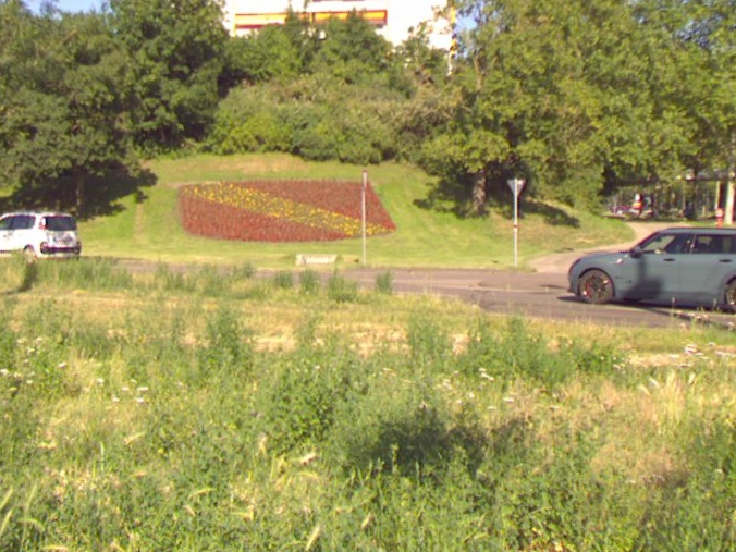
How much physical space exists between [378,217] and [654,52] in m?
31.4

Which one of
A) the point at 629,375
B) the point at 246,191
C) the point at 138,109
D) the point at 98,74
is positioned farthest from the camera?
the point at 246,191

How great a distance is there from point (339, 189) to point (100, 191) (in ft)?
36.8

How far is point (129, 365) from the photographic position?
9804mm

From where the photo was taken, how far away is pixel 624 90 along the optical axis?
72.2m

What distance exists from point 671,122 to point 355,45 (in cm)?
2269

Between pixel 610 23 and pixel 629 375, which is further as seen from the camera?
pixel 610 23

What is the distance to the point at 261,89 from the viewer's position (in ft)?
191

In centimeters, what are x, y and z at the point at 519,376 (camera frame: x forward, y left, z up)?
(920, -121, -78)

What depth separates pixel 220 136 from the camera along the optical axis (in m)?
53.0

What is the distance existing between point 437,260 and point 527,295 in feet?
50.8

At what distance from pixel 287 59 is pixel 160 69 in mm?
9675

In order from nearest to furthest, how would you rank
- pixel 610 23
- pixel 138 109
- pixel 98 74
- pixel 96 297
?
pixel 96 297
pixel 98 74
pixel 138 109
pixel 610 23

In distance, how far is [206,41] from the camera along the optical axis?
2010 inches

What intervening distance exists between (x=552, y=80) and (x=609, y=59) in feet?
96.0

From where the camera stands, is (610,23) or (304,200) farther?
(610,23)

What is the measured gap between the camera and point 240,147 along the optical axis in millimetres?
53515

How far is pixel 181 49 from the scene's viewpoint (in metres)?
53.1

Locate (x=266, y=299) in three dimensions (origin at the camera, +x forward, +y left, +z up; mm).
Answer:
(18065, 1720, -378)

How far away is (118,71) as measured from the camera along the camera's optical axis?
42482mm

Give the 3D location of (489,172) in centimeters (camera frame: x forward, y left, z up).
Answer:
(5321, -575, 488)

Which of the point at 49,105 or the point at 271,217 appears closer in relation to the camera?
the point at 49,105

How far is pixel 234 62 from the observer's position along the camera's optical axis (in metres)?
56.1
